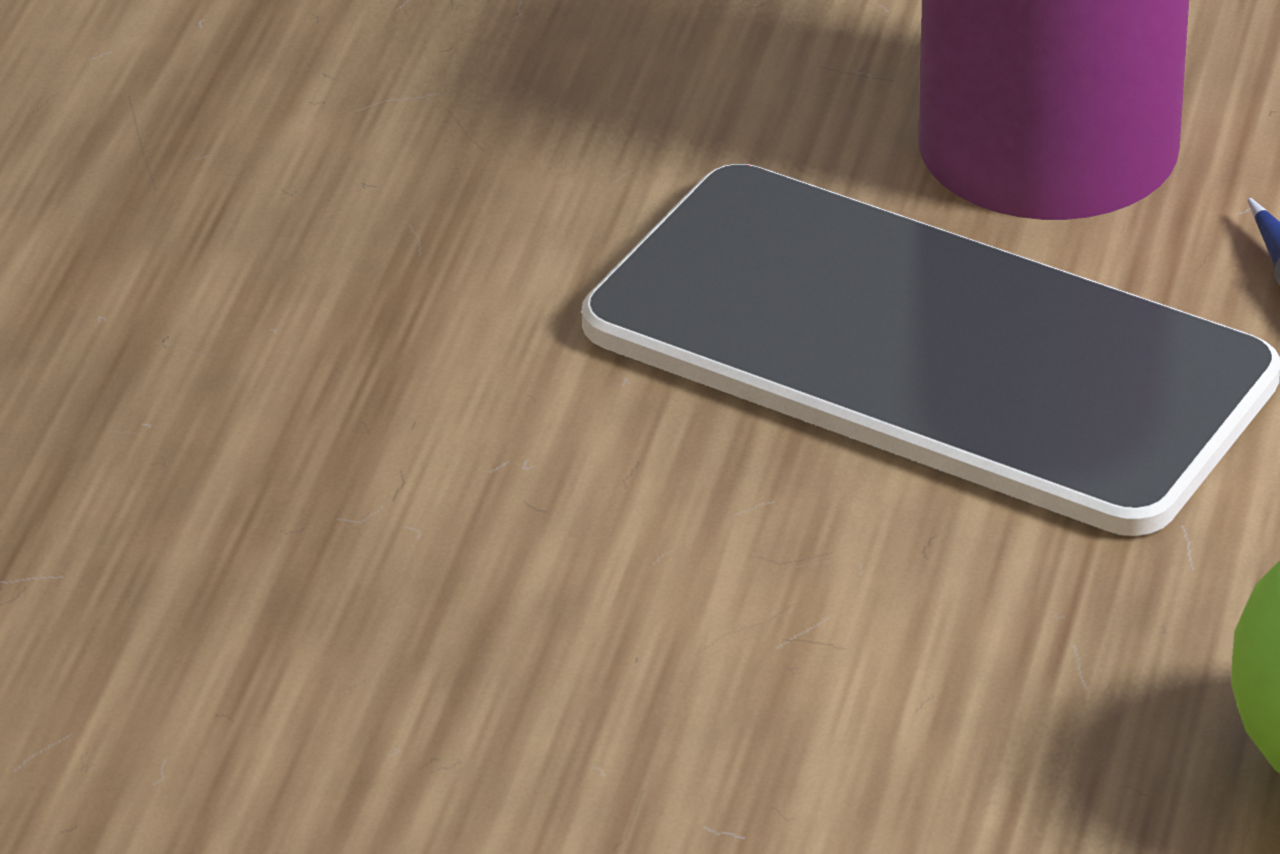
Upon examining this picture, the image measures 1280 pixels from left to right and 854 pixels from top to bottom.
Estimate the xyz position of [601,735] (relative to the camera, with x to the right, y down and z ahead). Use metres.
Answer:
(-0.008, 0.067, 1.109)

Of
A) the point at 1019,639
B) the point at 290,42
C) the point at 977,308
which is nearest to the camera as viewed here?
the point at 1019,639

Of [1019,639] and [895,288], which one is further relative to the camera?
[895,288]

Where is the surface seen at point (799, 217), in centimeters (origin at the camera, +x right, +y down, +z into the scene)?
(3.9, -5.1, 124.0)

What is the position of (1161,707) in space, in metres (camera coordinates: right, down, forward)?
(0.114, 0.061, 1.114)

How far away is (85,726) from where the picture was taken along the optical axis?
1.114 meters

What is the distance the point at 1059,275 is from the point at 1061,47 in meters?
0.055

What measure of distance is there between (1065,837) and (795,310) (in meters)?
0.181

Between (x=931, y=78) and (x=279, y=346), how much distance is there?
174 mm

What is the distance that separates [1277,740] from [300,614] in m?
0.224

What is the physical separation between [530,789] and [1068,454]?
15.9cm

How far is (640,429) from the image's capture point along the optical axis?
119.1 centimetres

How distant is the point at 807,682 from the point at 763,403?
9.5 cm

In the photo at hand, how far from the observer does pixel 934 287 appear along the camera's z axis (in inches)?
47.94

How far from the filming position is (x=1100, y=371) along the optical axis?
3.911 ft

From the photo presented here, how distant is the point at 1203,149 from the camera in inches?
50.13

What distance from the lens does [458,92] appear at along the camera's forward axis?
129.7 cm

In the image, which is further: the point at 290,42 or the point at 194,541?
the point at 290,42

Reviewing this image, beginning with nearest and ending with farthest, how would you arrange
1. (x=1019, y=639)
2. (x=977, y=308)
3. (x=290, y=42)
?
(x=1019, y=639) → (x=977, y=308) → (x=290, y=42)

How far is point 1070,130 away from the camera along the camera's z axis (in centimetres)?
123.4

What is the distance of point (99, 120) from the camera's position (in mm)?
1290

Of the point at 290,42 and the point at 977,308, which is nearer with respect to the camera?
the point at 977,308

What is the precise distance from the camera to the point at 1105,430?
1175mm
